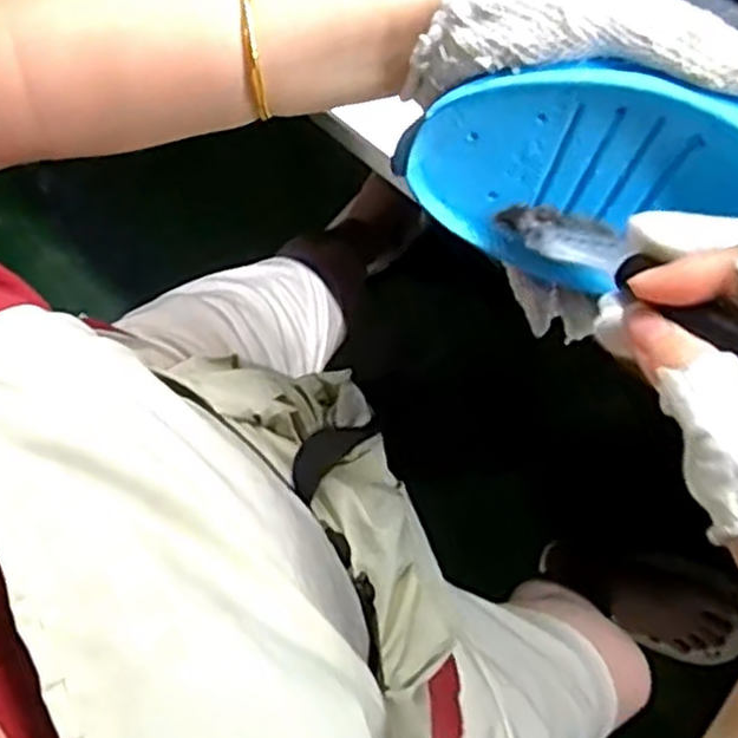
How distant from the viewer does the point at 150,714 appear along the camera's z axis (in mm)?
224

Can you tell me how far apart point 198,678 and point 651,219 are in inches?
8.03

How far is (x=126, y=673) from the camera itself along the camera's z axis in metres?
0.23

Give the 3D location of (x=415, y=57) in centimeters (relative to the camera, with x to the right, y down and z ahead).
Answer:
(1.8, -12.0, 31.3)

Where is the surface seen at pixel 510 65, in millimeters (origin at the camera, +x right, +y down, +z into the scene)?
(51, -110, 297)

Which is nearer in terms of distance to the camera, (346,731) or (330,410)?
(346,731)

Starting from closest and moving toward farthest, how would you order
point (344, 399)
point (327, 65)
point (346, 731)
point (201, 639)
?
point (201, 639) → point (346, 731) → point (327, 65) → point (344, 399)

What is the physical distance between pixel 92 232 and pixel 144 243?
0.09 metres

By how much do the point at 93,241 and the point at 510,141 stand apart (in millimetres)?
1098

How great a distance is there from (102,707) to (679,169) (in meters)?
0.26

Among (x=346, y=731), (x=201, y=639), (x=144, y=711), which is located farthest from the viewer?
(x=346, y=731)

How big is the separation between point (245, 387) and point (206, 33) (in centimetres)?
21.7

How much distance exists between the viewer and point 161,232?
51.06 inches

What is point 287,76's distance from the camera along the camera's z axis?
1.068 ft

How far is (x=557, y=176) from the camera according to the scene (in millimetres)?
328

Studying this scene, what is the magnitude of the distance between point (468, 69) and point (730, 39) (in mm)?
85

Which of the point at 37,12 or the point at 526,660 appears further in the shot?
the point at 526,660

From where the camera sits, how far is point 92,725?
214 mm

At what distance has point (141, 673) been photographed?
228 mm

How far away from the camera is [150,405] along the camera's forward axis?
297 millimetres

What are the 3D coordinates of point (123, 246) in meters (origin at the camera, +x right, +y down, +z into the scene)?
(-0.395, -0.197, 1.298)

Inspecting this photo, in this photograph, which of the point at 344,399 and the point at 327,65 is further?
the point at 344,399

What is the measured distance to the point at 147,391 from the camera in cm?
30.0
